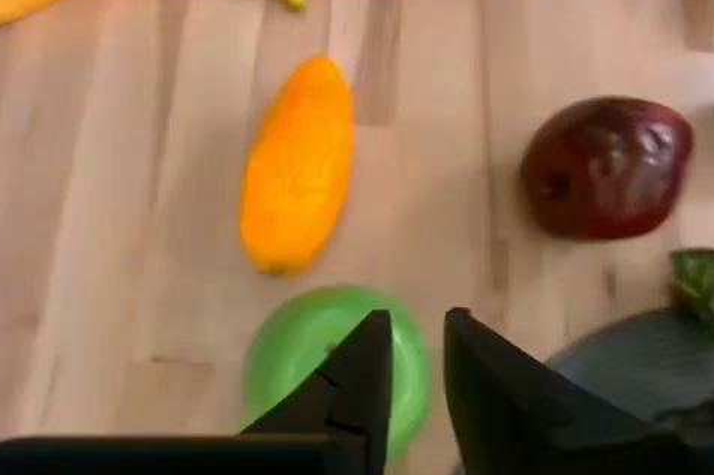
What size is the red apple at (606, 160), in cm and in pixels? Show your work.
True span ≈ 6.7 cm
Edge pixels: (606, 98), (606, 238)
Span in the image = 238 - 98 = 140 px
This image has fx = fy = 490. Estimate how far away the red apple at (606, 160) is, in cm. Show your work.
Depth = focal length × true span / span in the image = 490 × 6.7 / 140 = 23.4 cm
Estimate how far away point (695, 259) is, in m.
0.258
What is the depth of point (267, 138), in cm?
23.1
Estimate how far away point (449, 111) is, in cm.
29.5
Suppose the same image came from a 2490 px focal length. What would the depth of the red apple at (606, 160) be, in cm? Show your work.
Depth = focal length × true span / span in the image = 2490 × 6.7 / 140 = 119.2 cm
